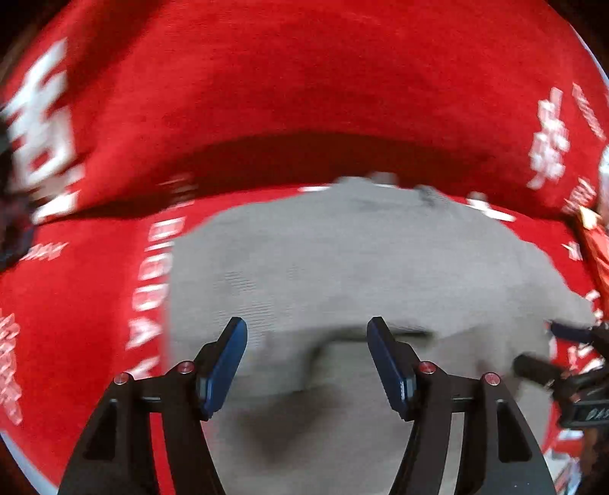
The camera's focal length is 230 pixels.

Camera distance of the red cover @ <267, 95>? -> 160 mm
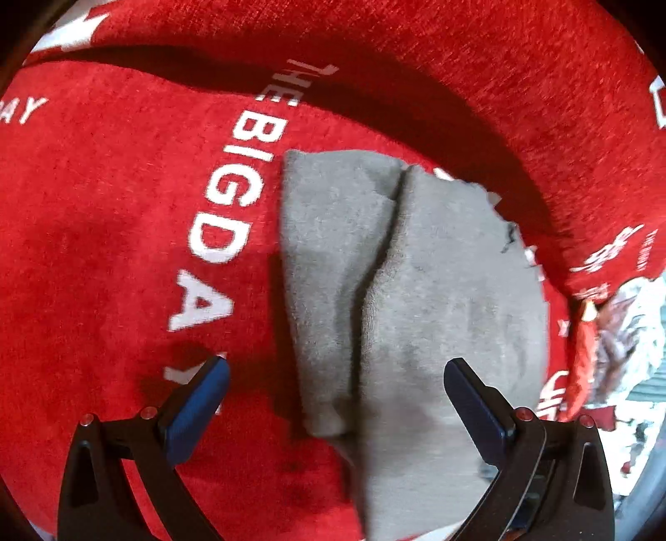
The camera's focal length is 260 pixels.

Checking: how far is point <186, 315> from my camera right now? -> 140 mm
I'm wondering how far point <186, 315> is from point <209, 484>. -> 124 mm
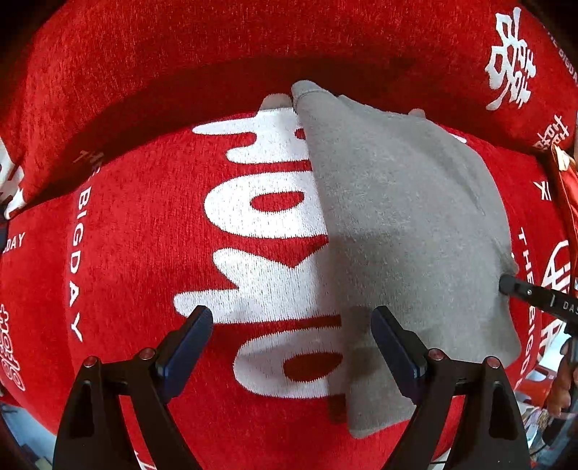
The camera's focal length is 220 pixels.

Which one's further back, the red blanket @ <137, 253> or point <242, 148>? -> point <242, 148>
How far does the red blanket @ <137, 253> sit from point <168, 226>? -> 44 mm
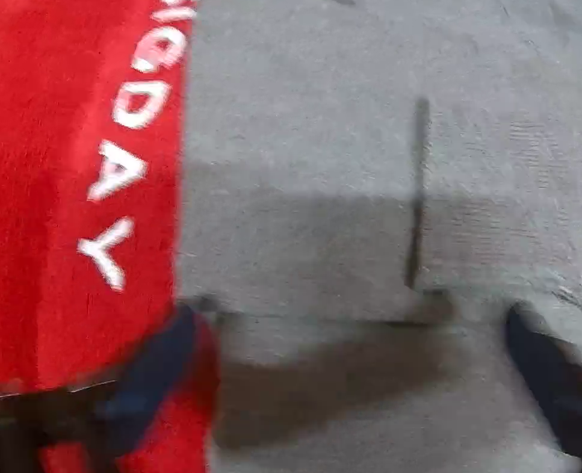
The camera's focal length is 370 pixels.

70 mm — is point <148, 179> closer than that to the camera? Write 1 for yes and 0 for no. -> 0
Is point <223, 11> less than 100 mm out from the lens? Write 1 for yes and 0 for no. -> 0
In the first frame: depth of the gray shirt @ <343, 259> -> 212 mm
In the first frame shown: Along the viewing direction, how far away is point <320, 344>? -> 170 mm
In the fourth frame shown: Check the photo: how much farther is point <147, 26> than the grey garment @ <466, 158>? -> 51 mm
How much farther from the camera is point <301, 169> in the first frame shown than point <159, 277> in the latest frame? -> 80 mm
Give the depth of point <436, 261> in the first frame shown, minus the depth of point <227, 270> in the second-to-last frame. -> 42 mm
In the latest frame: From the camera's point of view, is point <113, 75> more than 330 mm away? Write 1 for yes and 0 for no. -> 0
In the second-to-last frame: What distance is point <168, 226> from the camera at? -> 190 mm
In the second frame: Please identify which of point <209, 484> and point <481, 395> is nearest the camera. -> point <481, 395>
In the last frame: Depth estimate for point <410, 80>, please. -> 152 mm
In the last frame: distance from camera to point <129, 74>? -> 192 mm
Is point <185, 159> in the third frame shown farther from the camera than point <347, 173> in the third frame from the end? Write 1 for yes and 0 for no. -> 1
